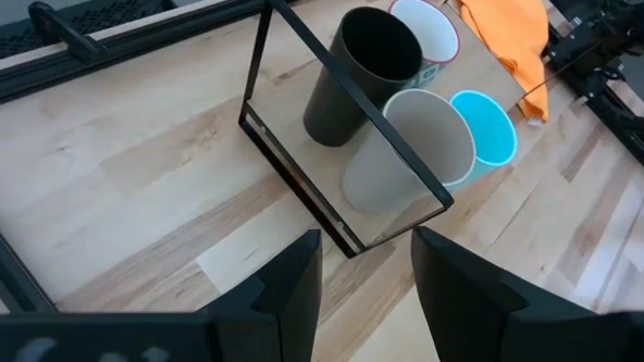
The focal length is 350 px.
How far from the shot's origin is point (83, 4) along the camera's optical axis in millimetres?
698

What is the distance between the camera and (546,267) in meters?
0.487

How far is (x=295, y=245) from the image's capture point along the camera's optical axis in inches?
3.64

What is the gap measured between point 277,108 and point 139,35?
178 millimetres

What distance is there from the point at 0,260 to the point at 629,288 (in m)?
0.780

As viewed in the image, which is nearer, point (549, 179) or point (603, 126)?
point (549, 179)

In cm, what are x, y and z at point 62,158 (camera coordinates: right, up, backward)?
(-24.4, 2.2, -33.7)

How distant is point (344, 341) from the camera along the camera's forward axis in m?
0.359

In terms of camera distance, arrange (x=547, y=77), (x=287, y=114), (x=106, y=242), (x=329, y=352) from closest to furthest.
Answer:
(x=106, y=242), (x=329, y=352), (x=287, y=114), (x=547, y=77)

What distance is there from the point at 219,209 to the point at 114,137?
126 millimetres

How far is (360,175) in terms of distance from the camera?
1.057 ft

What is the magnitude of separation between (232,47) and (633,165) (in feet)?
2.511

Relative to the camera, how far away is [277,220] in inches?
15.10

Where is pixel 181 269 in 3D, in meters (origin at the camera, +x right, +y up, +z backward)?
(-0.132, -0.083, -0.334)

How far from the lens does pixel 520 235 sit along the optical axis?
493mm

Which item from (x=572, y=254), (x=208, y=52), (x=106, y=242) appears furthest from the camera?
(x=572, y=254)

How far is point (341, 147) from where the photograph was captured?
389 millimetres

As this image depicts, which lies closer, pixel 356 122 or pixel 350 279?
pixel 356 122

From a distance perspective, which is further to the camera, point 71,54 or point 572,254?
point 572,254

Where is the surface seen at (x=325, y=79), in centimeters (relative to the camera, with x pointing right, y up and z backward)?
(0.3, 8.8, -30.8)

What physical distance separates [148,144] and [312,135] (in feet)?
0.559

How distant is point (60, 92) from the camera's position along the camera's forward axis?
35.8 centimetres

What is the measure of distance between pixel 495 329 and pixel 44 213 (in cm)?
37.5
